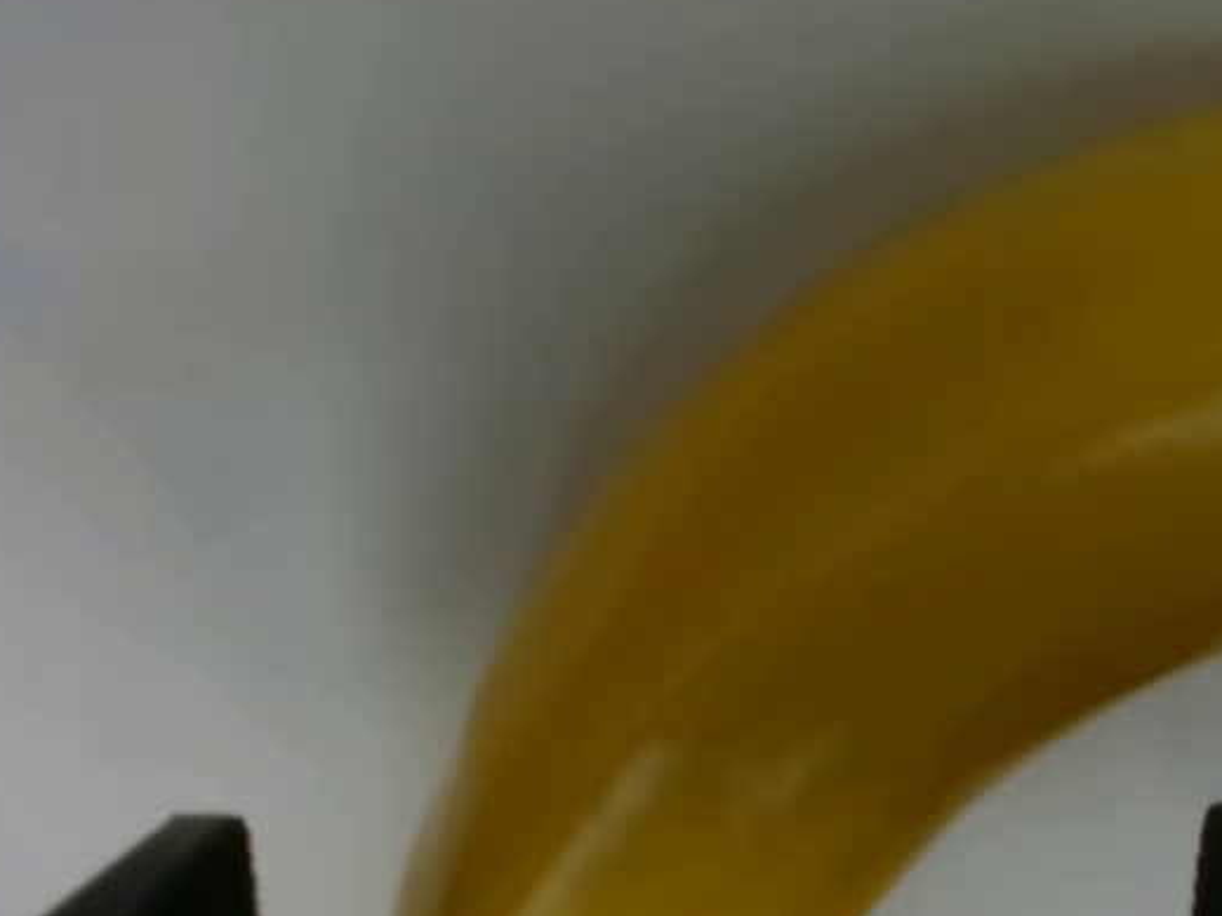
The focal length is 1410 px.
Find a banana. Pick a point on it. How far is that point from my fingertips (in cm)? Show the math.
Where the fingertips would meet: pixel (735, 887), depth ≈ 12.0 cm
Banana: pixel (874, 632), depth ≈ 9.9 cm
Ahead = object depth - fingertip depth = 9.9 - 12.0 = -2.1 cm
Right of the fingertips ≈ 0.9 cm
Down from the fingertips ≈ -2.3 cm
Straight-line distance = √(ahead² + right² + down²) = √((-2.1)² + 0.9² + (-2.3)²) = 3.2 cm
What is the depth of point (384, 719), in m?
0.142
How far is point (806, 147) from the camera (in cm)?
11.1
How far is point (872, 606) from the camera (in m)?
0.098
